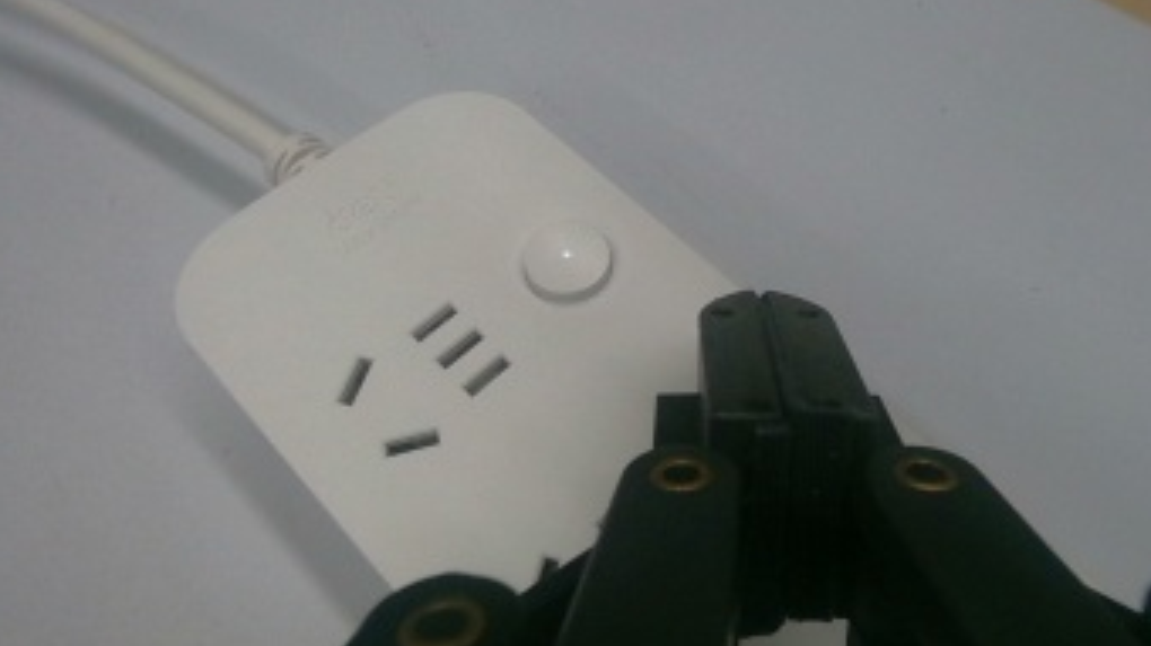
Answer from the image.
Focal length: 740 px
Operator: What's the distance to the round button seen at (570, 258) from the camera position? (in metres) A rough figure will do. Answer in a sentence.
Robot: From the viewpoint of this photo, the round button seen at (570, 258) is 0.12 metres away.
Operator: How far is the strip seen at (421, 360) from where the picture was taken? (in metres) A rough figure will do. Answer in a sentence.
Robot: Measured from the camera, the strip seen at (421, 360) is 0.11 metres away.
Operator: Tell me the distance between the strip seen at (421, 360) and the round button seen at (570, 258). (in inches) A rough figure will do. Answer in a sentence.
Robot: A string stretched from the strip seen at (421, 360) to the round button seen at (570, 258) would measure 1 inch.
